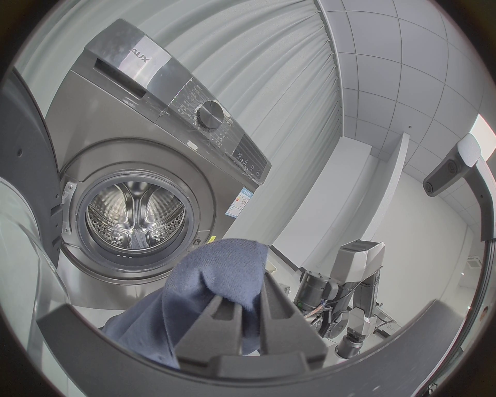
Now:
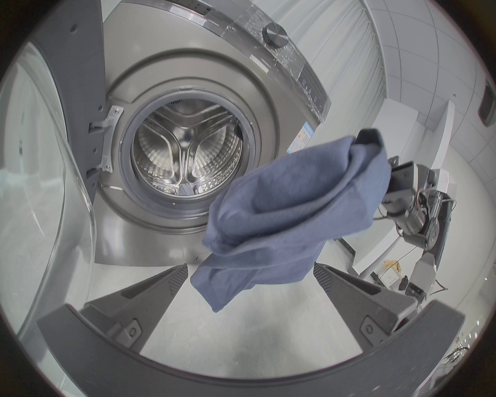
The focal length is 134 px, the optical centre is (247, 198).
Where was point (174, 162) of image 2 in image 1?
[128, 209]
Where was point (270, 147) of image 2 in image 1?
[208, 212]
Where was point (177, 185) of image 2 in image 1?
[130, 230]
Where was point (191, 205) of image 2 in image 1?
[140, 259]
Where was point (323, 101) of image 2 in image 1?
[262, 167]
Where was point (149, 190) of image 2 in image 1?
[103, 245]
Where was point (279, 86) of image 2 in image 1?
[213, 163]
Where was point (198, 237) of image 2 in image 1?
[148, 286]
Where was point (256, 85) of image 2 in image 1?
[191, 164]
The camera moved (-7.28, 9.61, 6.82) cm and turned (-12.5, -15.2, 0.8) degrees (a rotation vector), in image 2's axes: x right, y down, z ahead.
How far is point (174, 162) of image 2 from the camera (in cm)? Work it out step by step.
Same point in image 1: (128, 209)
Lens distortion: too large to triangulate
Estimated depth ≈ 53.0 cm
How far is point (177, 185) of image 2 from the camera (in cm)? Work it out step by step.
Same point in image 1: (130, 230)
Lens distortion: too large to triangulate
Estimated depth ≈ 59.2 cm
